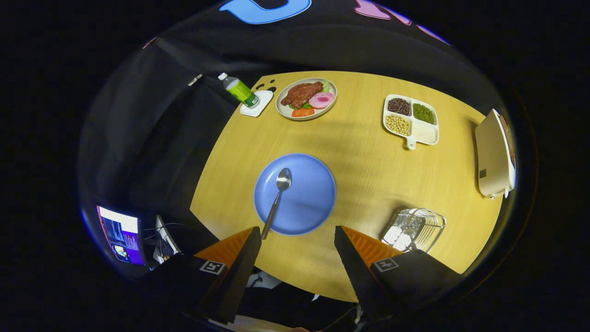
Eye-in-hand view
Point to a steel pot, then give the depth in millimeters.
This image doesn't seem to have a steel pot in it.
Estimate the distance between the camera and the spot at pixel (x=396, y=91). In millimeters, please. No need to be exact.
339mm
Tell me the distance from the viewpoint to the metal spoon. In millimeters, please. No need to be exact.
349mm
i need the depth for the spot at pixel (x=411, y=90)
In millimeters, please. No need to be exact.
319mm
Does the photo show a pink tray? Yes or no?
No
Give the pixel coordinates of a round blue plate.
(x=306, y=203)
